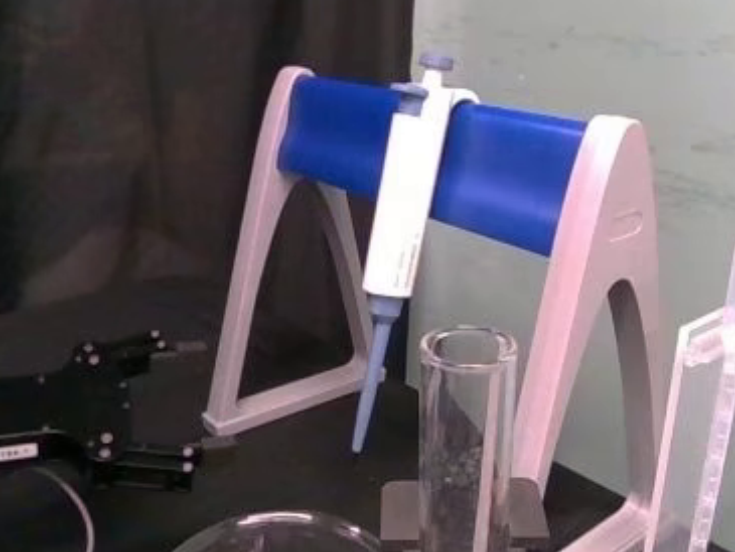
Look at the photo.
Work out how far the test tube at (466, 454) is from the camera's viewpoint. Answer in a sentence. Answer: I'd estimate 13.7 cm.
How much farther from the viewer is the point at (536, 13) than the point at (480, 365)? Tell me briefly. Answer: By about 71.1 cm.
In terms of distance to the camera, which is greater: the point at (685, 502) or the point at (145, 168)? Answer in a sentence. Answer: The farther one is the point at (145, 168).
From where the camera is, is the point at (621, 200) the more distant one compared to the point at (429, 268)? Answer: No.
Compute the depth of the point at (627, 283) in camera coordinates. Answer in a sentence. Answer: It's about 40.4 cm away.
How far is the point at (480, 365) away from the point at (621, 200)? Answer in a sentence. Answer: It comes to 27.0 cm.
